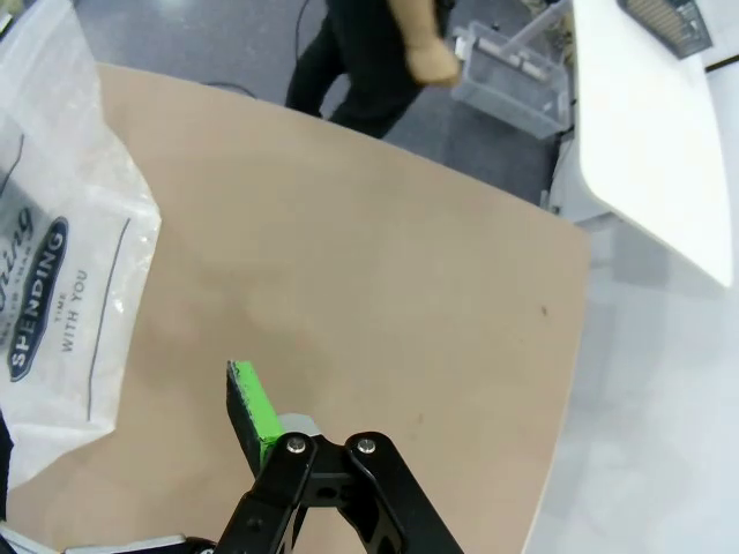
(1) In this picture, how far from the camera is point column 572, row 268?
Solution: Roughly 43.2 centimeters.
(2) How far is point column 489, row 528 from me, looking through this camera?
Solution: Roughly 41.3 centimeters.
(3) If I drew a straight line from point column 489, row 528 to point column 572, row 268, how long would it be?
Solution: Roughly 31.3 centimeters.
(4) Is distance camera to point column 510, row 538 smaller than 20 centimeters? Reply YES or NO.
Solution: NO.
